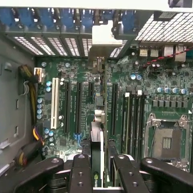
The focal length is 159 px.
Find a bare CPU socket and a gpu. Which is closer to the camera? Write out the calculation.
Bare CPU socket: pixel (166, 140), depth ≈ 27.4 cm
Gpu: pixel (97, 132), depth ≈ 14.6 cm
Compare the depths: 14.6 < 27.4
Closer to the camera: gpu
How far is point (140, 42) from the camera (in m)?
0.24
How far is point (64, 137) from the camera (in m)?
0.28
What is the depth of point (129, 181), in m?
0.08
